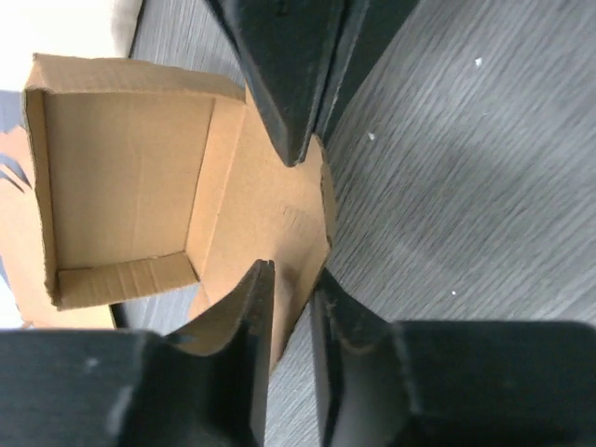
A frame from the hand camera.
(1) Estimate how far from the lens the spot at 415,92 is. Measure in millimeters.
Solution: About 146 mm.
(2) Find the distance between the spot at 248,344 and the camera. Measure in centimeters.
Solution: About 6.7 cm.
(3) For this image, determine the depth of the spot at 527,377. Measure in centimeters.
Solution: About 3.2 cm.
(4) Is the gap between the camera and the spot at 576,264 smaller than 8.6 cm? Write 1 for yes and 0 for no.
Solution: 0
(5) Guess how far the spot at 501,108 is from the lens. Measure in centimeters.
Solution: About 13.0 cm.
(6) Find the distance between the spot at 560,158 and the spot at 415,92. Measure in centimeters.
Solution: About 5.7 cm.
